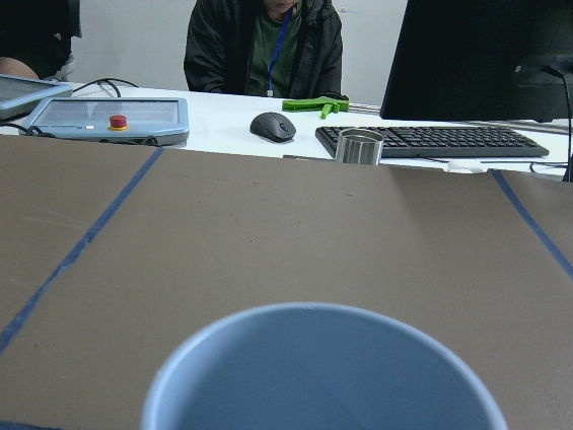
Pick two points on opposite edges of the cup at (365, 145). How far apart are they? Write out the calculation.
Physical size ≈ 5.7 cm
Edges: (336, 144), (382, 147)
Apparent size = √((382 - 336)² + (147 - 144)²) = 46 px
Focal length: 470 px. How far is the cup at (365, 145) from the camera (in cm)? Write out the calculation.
Depth = focal length · physical size / apparent size = 470 · 5.7 / 46 = 58.2 cm
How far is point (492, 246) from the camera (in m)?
0.415
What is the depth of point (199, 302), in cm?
32.5
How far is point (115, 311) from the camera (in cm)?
31.2
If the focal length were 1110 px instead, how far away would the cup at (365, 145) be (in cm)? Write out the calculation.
Depth = focal length · physical size / apparent size = 1110 · 5.7 / 46 = 137.5 cm
